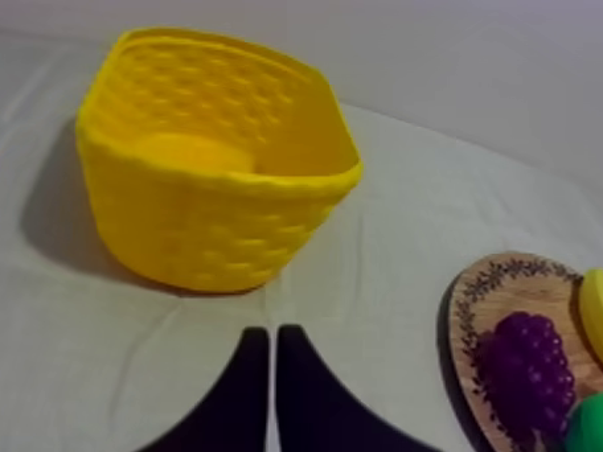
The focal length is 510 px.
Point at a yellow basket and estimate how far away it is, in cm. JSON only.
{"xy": [217, 152], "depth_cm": 50.5}
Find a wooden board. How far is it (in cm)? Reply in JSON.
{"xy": [513, 282], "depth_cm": 47.9}
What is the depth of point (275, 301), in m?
0.397
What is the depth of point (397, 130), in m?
0.689
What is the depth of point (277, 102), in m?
0.485
